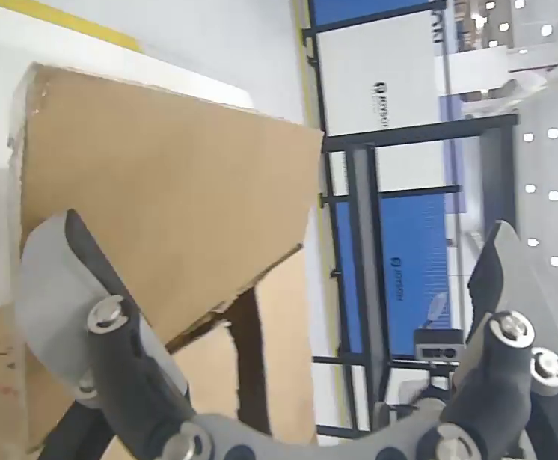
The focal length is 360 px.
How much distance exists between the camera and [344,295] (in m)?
3.37

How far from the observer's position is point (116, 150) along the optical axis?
5.03 inches

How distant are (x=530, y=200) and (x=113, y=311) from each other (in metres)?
6.30

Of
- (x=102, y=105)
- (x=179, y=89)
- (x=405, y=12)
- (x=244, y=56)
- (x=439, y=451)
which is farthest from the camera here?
(x=405, y=12)

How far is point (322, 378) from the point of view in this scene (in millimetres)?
2849

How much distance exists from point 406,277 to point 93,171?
3.15 metres

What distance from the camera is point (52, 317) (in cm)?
8.7

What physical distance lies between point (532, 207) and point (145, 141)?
6.28 meters

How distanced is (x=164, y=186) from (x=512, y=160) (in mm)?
760

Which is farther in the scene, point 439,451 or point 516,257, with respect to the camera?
point 516,257

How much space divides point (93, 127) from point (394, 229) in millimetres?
3034

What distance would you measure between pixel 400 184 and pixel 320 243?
0.86 metres

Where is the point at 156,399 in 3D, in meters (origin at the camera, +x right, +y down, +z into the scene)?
(-0.024, 0.033, 0.073)

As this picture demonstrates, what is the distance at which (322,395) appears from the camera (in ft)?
9.22

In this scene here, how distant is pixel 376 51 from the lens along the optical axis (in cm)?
271.2

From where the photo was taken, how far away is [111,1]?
1.18 meters

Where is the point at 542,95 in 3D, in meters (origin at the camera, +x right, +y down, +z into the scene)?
(3.751, -1.916, 4.568)

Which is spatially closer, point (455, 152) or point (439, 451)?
point (439, 451)

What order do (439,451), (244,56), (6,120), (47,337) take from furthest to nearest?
(244,56) > (6,120) > (47,337) > (439,451)

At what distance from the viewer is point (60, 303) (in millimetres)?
88

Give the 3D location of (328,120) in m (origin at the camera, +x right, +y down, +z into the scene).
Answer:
(0.424, -0.944, 3.015)

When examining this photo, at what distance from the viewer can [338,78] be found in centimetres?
287.9

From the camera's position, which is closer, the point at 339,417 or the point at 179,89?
the point at 179,89
